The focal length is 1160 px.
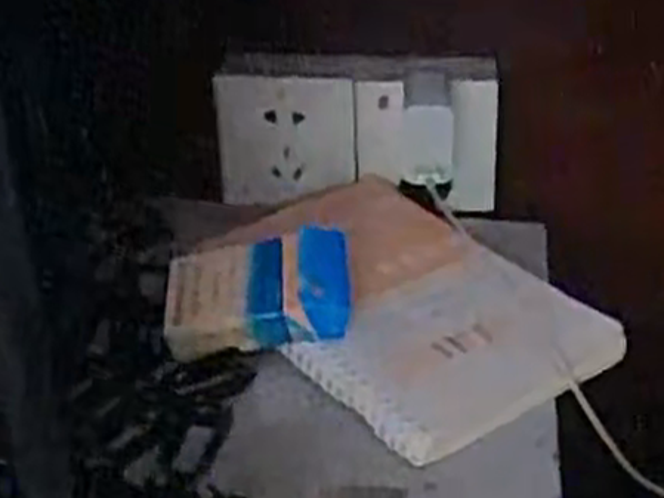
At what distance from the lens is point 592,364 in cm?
59.9

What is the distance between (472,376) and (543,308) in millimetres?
67

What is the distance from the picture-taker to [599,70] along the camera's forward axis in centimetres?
78.8

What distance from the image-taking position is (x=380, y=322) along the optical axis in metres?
0.61

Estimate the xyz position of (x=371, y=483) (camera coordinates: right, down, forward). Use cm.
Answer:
(1.9, 10.7, 52.5)

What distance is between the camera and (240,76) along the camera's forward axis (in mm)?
714

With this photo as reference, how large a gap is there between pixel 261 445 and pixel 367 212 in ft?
0.67

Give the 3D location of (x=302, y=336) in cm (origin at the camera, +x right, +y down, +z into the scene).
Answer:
(-1.4, 4.5, 58.9)

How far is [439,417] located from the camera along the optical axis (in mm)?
556

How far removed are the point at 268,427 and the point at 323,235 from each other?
10.9 cm

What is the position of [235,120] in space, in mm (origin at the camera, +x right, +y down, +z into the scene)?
(-58, -79, 728)

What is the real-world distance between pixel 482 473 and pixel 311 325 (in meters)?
0.12

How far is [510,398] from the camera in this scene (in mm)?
574

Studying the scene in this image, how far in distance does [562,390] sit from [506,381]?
0.03 metres

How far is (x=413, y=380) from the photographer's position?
576mm

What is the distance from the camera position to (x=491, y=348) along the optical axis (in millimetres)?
602

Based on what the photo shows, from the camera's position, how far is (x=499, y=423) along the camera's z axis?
1.834 ft
